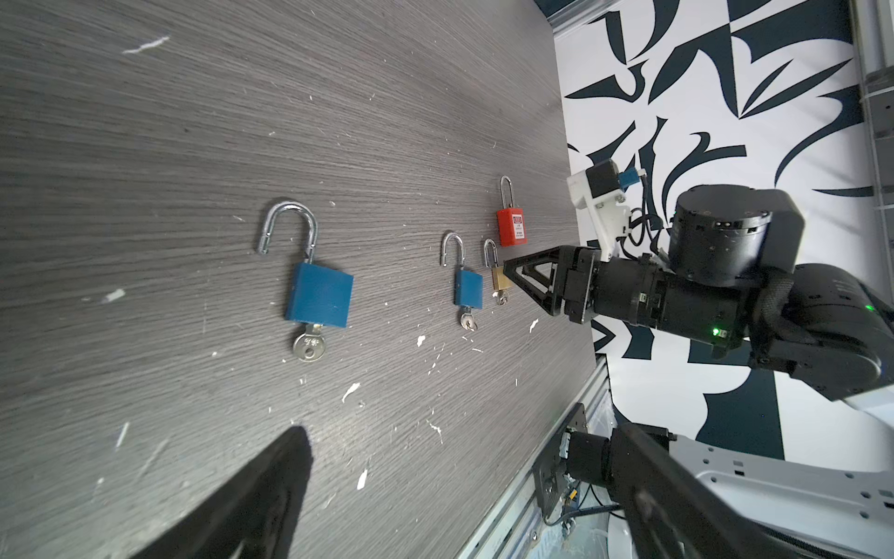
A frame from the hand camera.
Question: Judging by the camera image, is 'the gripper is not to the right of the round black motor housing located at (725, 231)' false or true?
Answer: True

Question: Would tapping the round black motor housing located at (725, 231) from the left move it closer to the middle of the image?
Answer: No

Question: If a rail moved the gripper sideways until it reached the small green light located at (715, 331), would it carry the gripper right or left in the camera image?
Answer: Right

